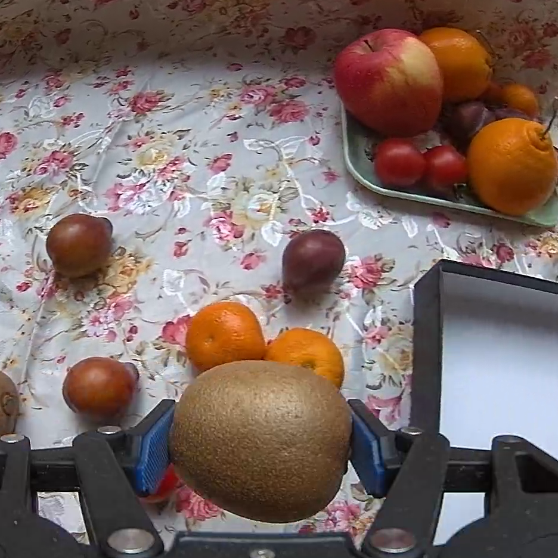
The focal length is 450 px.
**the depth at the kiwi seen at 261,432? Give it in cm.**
11.1

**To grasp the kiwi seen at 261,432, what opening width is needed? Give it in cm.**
5.0

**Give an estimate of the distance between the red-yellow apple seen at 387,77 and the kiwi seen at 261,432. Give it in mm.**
226

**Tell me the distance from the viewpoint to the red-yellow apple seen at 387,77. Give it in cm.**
23.8

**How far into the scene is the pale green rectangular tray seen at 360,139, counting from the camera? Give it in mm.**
288

